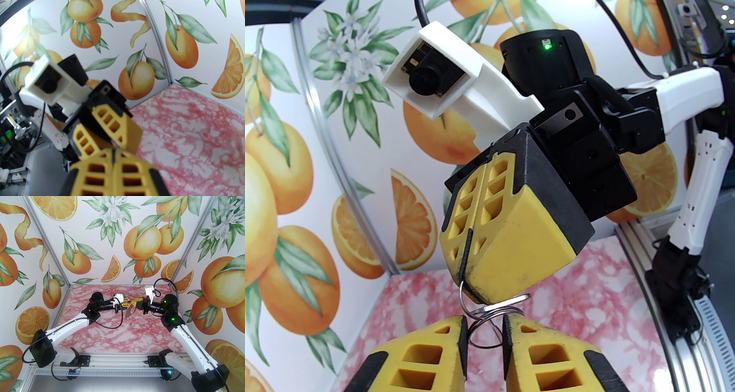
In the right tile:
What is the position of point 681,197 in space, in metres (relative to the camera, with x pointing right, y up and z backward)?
(0.594, 0.000, -0.601)

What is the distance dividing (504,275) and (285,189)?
639mm

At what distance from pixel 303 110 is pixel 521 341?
78.3 cm

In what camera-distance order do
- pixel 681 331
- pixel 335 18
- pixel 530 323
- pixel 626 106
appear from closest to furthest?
pixel 530 323, pixel 626 106, pixel 681 331, pixel 335 18

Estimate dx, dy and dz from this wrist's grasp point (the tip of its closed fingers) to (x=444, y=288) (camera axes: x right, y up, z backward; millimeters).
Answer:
(-101, -201, -572)

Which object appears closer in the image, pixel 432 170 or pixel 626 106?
pixel 626 106

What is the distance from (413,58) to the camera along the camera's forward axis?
12.0 cm

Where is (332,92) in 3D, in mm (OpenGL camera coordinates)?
(-435, 298, -593)

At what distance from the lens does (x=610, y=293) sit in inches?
18.50

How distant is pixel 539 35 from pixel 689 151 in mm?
644

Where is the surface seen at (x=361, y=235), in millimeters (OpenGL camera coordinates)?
(-385, -120, -734)

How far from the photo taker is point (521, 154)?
0.103m

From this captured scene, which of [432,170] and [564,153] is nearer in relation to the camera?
[564,153]

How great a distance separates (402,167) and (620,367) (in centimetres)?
68.3

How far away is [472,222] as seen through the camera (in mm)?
100

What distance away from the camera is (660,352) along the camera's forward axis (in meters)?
0.294

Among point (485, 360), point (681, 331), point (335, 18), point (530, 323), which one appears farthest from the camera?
point (335, 18)

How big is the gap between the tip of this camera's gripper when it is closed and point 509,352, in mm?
30

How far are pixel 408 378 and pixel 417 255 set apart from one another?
77.6 centimetres

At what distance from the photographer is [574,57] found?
0.605 feet

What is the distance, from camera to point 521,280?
0.279 feet

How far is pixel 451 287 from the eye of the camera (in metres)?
0.662

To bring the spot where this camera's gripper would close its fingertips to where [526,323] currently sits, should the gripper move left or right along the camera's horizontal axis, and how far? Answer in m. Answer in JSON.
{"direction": "right", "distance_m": 0.019}

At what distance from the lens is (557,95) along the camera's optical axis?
0.192 meters

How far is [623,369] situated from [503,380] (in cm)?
21.4

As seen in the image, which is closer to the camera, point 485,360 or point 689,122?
point 485,360

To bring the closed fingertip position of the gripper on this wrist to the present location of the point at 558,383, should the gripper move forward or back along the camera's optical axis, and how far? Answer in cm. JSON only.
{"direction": "back", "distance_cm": 3.3}
